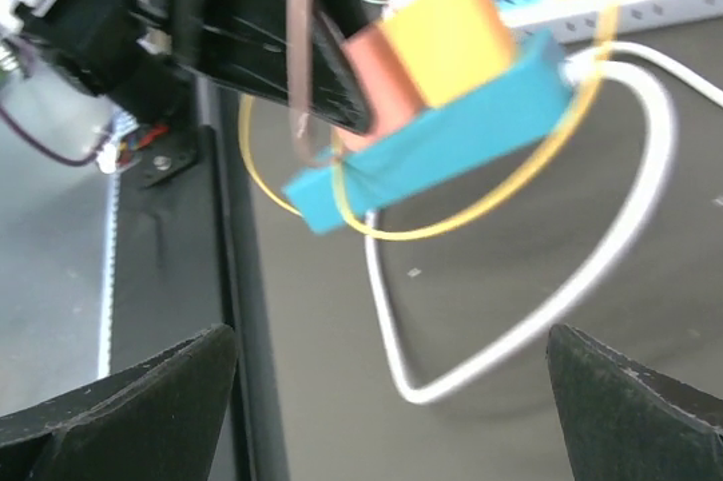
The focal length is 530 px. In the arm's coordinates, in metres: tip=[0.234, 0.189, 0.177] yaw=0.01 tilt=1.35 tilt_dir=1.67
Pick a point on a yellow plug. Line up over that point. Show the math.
Yellow plug: at (449, 36)
Spot straight below the gripper: (509, 429)
Offset right in the picture ≈ 0.020 m (measured in the arm's xy plane; from this camera angle, the point appears left of the landing spot)
Offset up in the picture ≈ 0.123 m
Picture right, in the arm's axes = (cos(yaw), sin(yaw)) = (cos(0.01), sin(0.01)) = (1.000, 0.010)
Picture up, in the arm's axes = (-sin(yaw), cos(yaw)) = (-0.010, 1.000)
Move = offset right × picture right + offset up × picture up = 0.020 × (1.000, 0.010) + 0.123 × (-0.010, 1.000) = (0.019, 0.123) m
Goal = tip + move = (0.234, 0.189) + (0.019, 0.123) = (0.253, 0.312) m
Length of the move = √(0.019² + 0.123²) = 0.124 m
Already lined up (within 0.02 m)? 0.124 ≥ 0.02, so no
